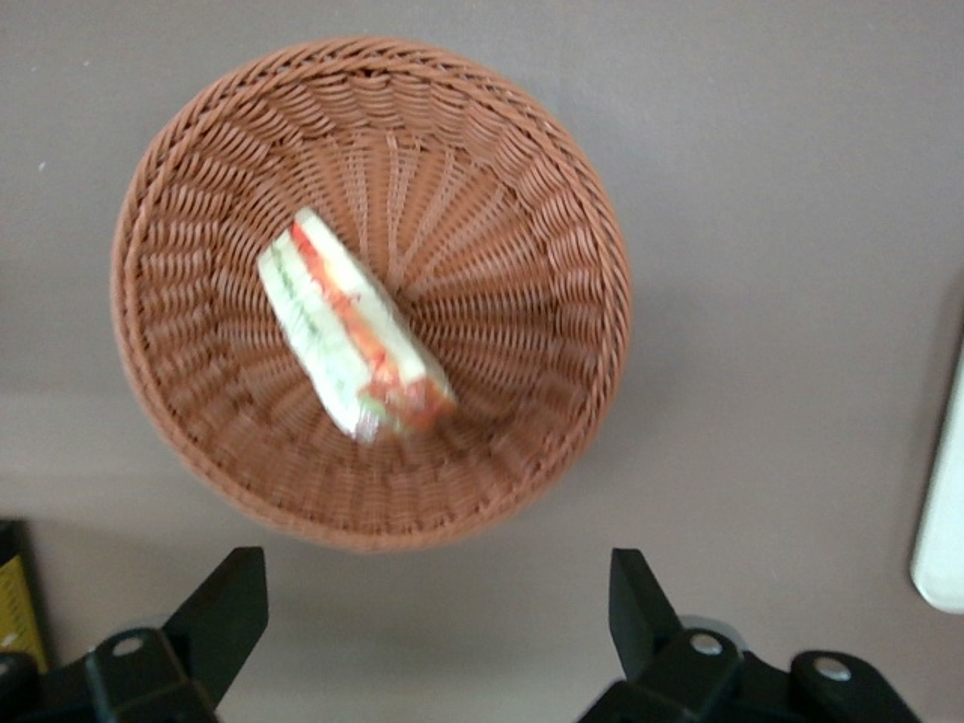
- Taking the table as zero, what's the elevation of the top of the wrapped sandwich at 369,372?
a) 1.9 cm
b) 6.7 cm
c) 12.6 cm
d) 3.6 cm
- c)
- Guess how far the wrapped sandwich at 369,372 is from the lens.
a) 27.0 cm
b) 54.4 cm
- a)
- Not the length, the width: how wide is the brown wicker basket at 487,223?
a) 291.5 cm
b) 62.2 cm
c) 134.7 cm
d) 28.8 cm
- d)
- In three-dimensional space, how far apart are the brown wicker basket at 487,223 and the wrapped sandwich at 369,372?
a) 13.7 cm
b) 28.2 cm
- a)
